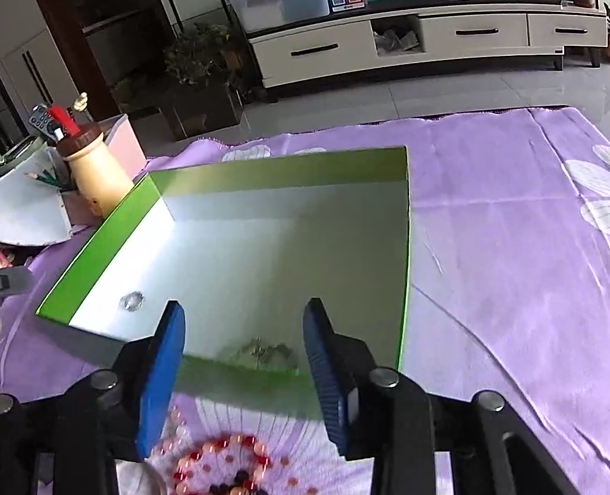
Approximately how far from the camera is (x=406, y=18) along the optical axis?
1509 mm

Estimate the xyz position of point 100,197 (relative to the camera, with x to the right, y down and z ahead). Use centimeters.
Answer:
(-25.4, -6.0, 40.3)

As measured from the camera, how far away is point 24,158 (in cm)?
46.0

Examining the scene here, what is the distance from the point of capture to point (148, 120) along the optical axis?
87.66 inches

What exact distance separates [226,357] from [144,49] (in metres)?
3.775

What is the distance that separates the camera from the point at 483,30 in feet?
4.609

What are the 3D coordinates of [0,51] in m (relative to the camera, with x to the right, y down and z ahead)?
(-2.365, -1.544, 1.828)

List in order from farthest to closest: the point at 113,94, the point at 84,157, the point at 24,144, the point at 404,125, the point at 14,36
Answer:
the point at 113,94 → the point at 14,36 → the point at 24,144 → the point at 404,125 → the point at 84,157

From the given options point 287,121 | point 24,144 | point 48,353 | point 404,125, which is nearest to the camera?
point 48,353

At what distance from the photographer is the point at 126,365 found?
82 mm

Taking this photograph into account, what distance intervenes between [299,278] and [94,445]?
26.0cm

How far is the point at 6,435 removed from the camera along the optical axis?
0.161 feet

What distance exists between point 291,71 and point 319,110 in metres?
0.280

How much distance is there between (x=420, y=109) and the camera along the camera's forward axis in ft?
4.711

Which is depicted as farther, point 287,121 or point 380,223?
point 287,121

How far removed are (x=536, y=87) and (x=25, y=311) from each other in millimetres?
1986

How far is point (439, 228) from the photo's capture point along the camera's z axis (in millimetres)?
319

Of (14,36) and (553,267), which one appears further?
(14,36)

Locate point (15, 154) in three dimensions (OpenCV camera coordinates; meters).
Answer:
(-0.512, -0.160, 0.488)

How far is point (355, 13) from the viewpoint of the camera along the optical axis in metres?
1.461

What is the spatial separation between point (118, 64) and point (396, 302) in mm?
3428

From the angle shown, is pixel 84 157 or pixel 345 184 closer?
pixel 345 184

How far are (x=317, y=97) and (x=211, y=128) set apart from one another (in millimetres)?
566
